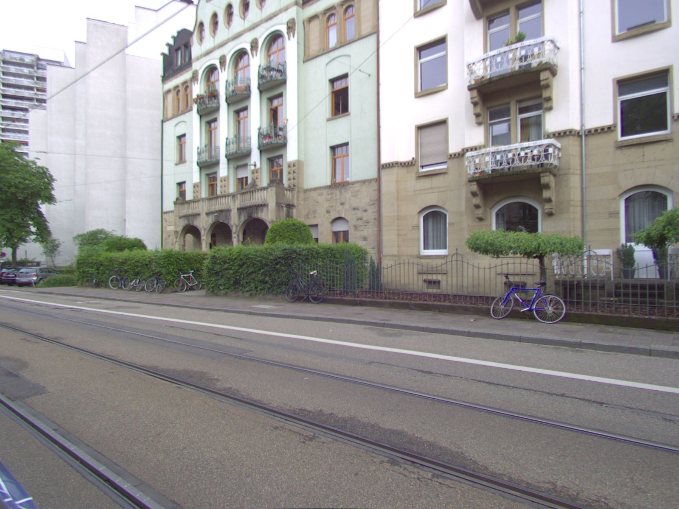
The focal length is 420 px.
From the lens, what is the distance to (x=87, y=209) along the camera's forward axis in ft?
136

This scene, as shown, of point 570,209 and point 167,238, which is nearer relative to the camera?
point 570,209

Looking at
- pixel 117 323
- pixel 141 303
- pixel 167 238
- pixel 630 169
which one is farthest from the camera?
pixel 167 238

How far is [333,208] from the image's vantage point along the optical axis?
855 inches

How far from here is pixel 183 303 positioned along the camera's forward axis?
16.1 metres

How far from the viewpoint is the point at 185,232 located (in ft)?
90.8

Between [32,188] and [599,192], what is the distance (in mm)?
41526

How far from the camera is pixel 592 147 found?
48.7 feet

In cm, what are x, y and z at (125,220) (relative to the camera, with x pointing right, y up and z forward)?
(-2142, 329, 4166)

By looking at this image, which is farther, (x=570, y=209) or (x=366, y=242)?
(x=366, y=242)

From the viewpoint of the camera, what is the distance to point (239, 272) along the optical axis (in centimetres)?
1684

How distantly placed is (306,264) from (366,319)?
547 centimetres

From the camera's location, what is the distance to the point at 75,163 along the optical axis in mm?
45720

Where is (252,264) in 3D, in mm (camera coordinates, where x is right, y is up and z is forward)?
(-3419, -401, 16417)

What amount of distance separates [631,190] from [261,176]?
57.9 feet

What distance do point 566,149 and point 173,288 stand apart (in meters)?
17.7

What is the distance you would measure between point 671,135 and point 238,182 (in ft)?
70.0

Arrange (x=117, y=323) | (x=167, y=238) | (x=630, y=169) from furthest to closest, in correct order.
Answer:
(x=167, y=238)
(x=630, y=169)
(x=117, y=323)

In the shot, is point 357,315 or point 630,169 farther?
point 630,169

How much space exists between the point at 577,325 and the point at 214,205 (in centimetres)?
2017

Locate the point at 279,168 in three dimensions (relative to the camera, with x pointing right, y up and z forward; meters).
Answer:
(-3.49, 4.78, 24.14)

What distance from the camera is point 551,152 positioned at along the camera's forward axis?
14.4m

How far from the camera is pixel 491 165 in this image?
55.6 ft
